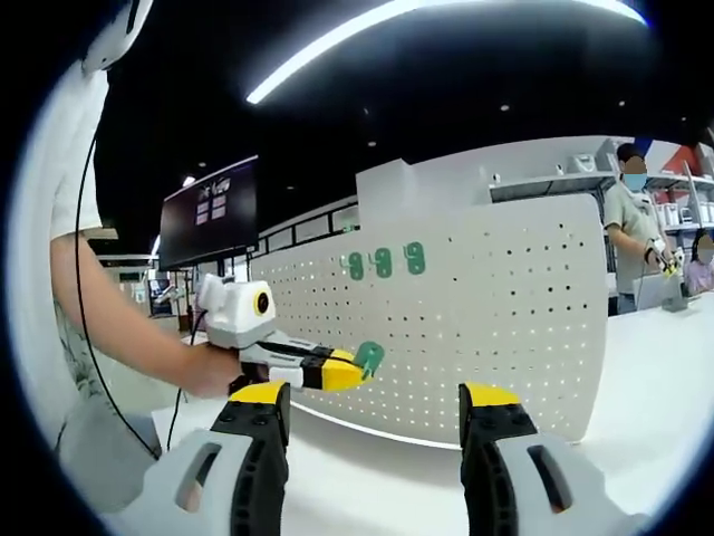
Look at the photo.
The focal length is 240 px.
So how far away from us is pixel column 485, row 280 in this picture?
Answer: 27.9 centimeters
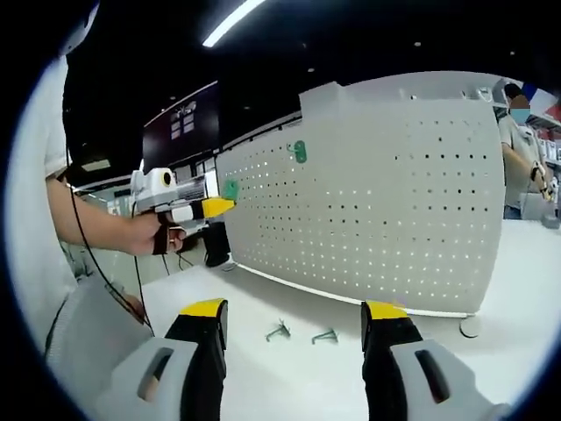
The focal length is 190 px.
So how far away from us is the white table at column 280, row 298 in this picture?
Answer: 40.4 centimeters
